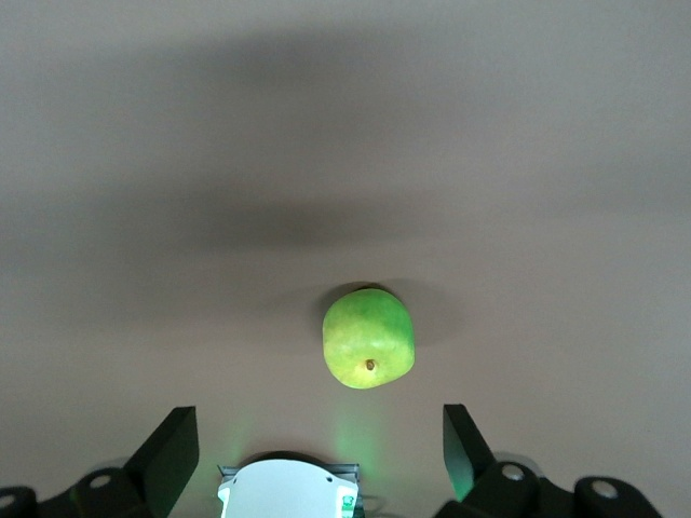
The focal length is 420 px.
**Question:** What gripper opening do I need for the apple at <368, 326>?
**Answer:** About 0.073 m.

